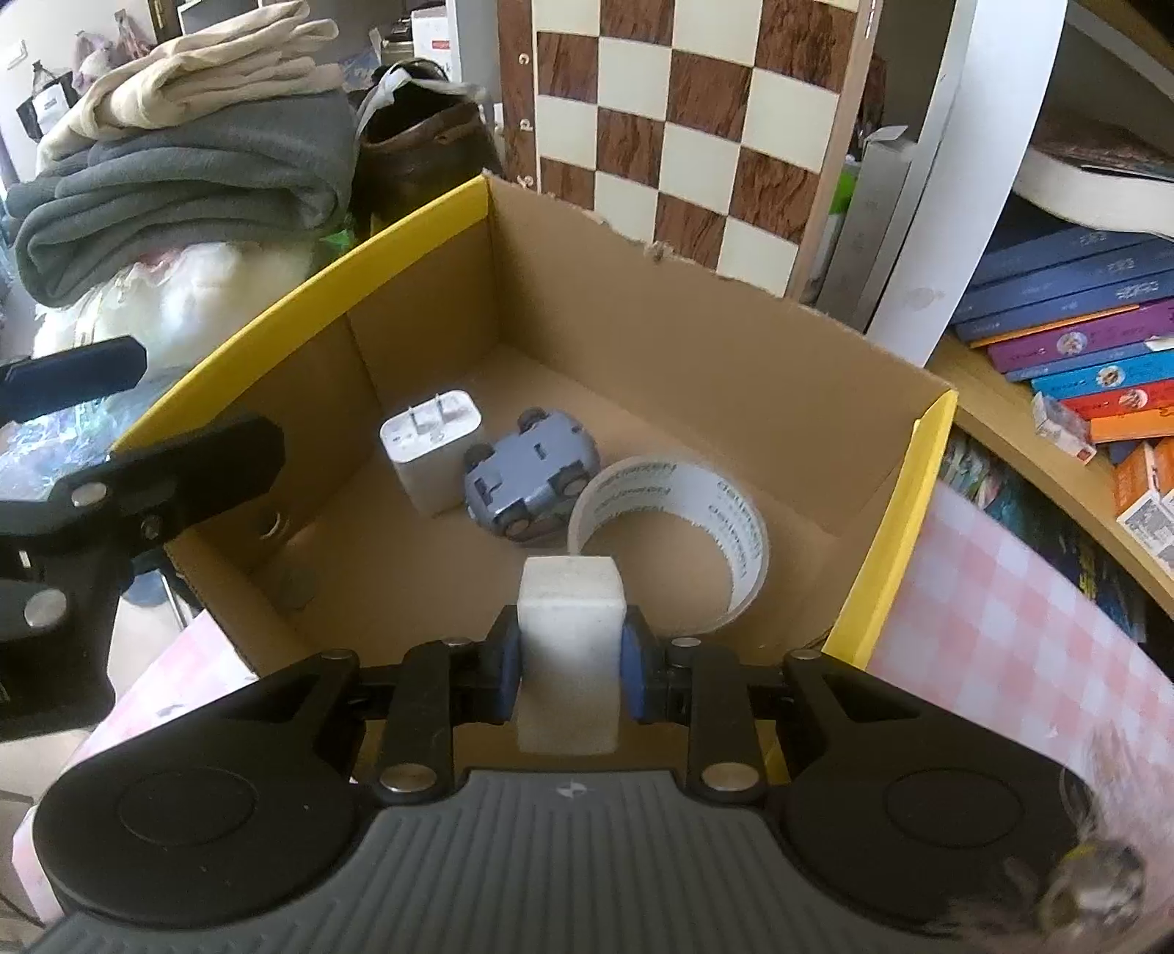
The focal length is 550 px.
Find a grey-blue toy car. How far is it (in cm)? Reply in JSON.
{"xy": [523, 485], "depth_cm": 23.1}
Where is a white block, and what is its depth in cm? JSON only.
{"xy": [572, 607], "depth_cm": 11.4}
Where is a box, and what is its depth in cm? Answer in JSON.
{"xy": [544, 310], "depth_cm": 28.5}
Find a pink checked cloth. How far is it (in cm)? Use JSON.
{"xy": [988, 634], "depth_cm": 23.3}
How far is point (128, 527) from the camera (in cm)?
7.0
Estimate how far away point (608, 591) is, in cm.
11.8
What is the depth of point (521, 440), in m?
0.24
